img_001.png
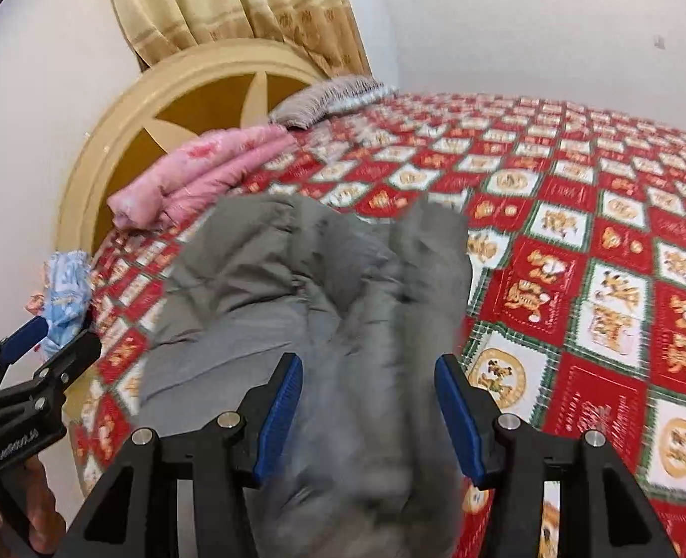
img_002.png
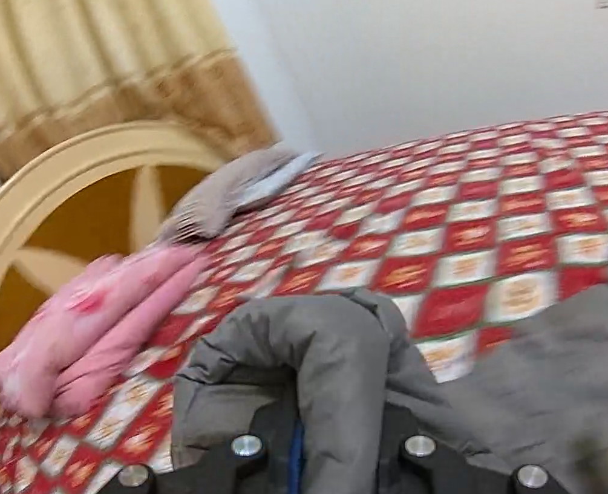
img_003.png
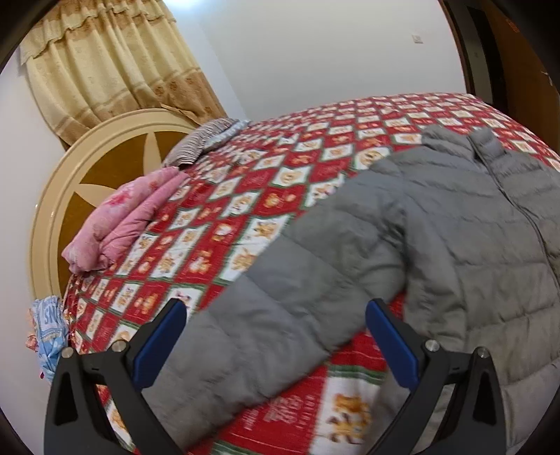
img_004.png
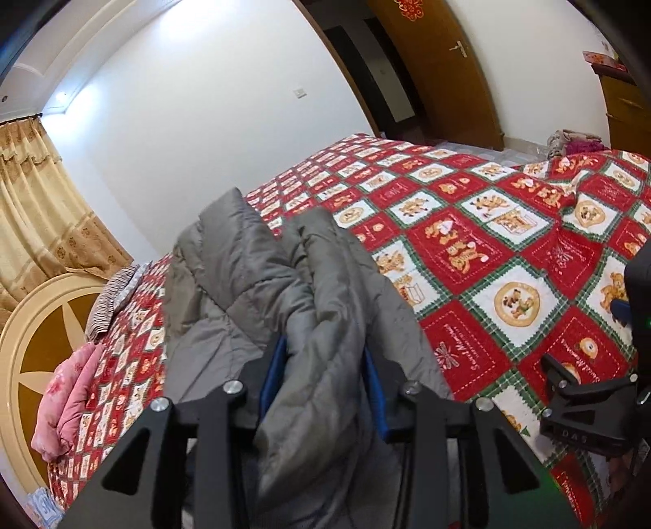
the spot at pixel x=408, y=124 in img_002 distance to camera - 209.5 centimetres
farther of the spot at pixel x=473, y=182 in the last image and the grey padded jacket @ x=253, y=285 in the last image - The spot at pixel x=473, y=182 in the last image
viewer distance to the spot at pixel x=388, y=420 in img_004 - 6.4 centimetres
